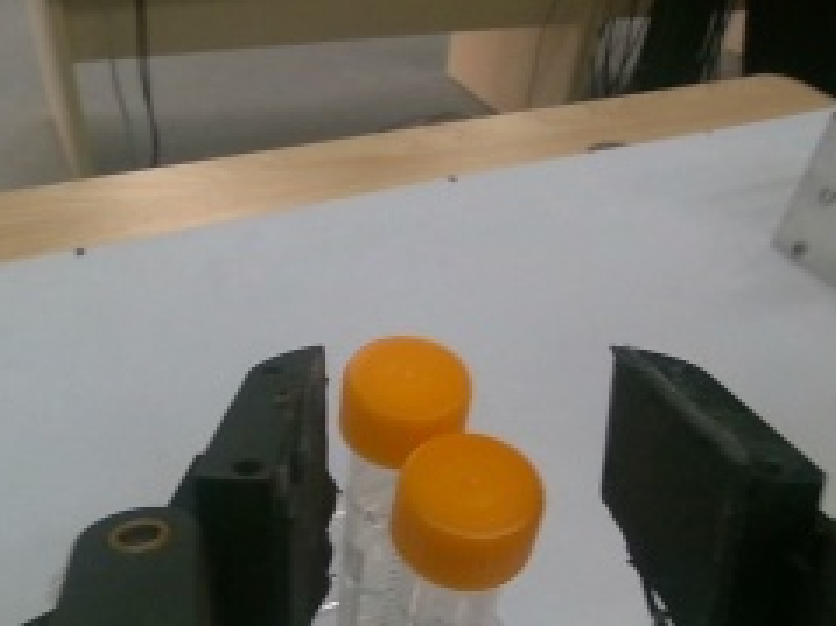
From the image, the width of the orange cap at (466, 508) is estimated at 0.8 inches.
